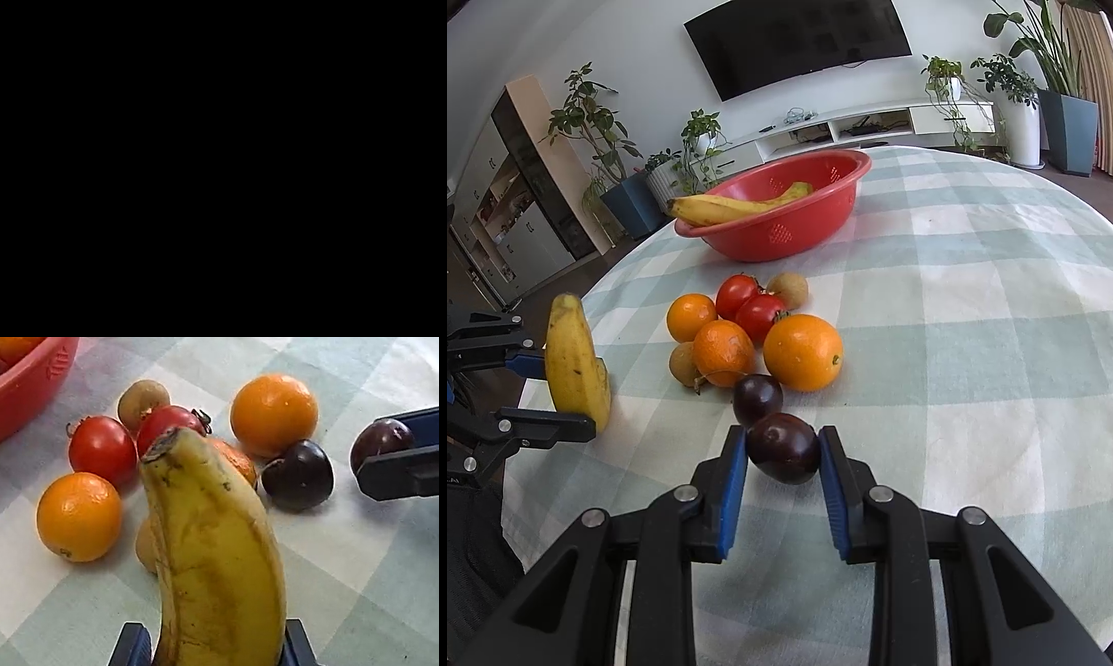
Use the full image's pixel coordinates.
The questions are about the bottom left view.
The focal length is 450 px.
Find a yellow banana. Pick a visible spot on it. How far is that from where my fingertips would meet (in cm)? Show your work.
Where the fingertips would meet: at (211, 637), depth ≈ 13.1 cm
Yellow banana: at (211, 606), depth ≈ 9.8 cm
Ahead = object depth - fingertip depth = 9.8 - 13.1 = -3.3 cm
Right of the fingertips ≈ 0.0 cm
Down from the fingertips ≈ -1.6 cm
Straight-line distance = sqrt(ahead^2 + right^2 + down^2) = sqrt((-3.3)^2 + 0.0^2 + (-1.6)^2) = 3.7 cm
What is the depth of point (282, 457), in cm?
18.6
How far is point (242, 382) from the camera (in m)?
0.240
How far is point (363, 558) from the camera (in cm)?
18.3
